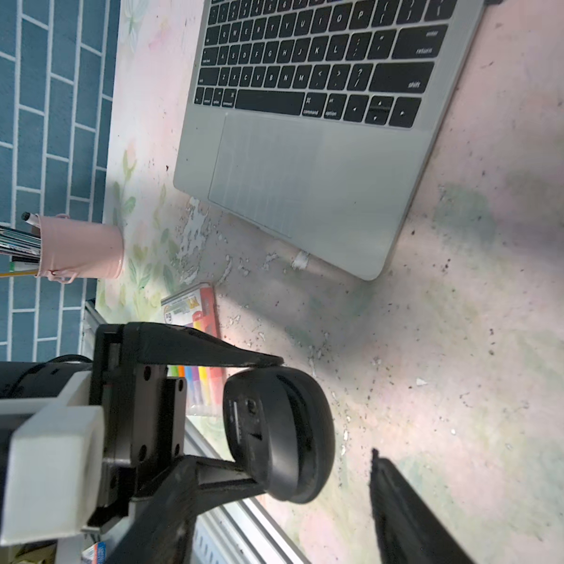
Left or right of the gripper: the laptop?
Right
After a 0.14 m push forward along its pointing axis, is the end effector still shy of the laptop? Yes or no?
Yes
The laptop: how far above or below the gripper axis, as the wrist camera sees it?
Up by 0.113 m
